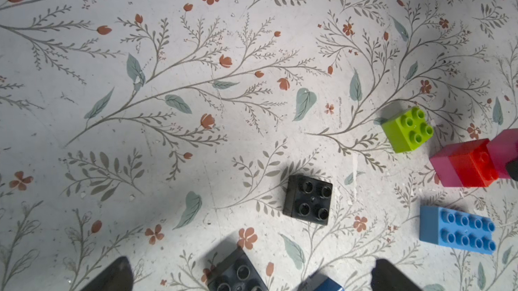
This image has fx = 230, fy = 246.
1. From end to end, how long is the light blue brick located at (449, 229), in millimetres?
Around 69 mm
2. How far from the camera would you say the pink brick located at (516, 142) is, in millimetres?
Around 193 mm
